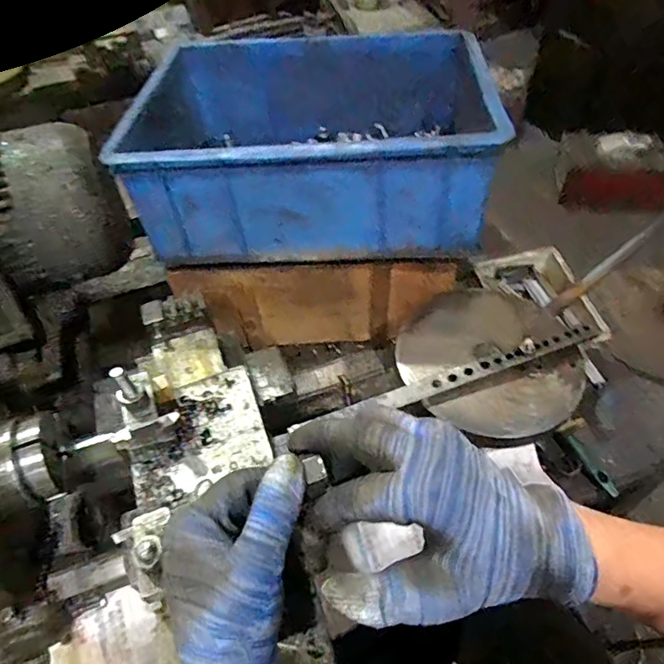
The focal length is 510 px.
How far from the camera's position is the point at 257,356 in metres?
0.55

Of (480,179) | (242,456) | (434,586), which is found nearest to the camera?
(434,586)

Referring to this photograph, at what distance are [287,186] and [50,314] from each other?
15.23 inches

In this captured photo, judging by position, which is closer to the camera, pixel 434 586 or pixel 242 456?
pixel 434 586

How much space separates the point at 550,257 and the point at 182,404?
574mm

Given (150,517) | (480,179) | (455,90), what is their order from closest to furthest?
(150,517)
(480,179)
(455,90)

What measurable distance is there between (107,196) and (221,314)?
0.648 feet

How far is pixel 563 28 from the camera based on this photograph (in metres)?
2.04

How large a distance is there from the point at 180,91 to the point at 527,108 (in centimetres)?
221.6

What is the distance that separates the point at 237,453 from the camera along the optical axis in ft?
1.39

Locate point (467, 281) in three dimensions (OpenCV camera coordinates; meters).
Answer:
(0.203, -0.076, 0.763)

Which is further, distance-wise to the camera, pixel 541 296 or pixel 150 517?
pixel 541 296

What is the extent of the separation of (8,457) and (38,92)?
3.297 feet

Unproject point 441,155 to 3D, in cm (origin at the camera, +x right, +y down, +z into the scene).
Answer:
(10.5, -16.9, 49.0)

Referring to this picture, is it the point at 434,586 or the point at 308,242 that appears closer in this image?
the point at 434,586

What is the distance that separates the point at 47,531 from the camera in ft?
1.57

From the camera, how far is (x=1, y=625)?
402mm

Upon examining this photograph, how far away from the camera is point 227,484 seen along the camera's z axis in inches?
10.72

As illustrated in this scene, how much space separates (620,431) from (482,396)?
260mm

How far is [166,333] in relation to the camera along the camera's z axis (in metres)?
0.56

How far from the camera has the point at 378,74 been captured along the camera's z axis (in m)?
0.69

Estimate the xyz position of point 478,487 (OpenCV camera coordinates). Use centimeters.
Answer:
(6.9, 7.3, 24.1)

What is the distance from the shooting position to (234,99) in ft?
2.38
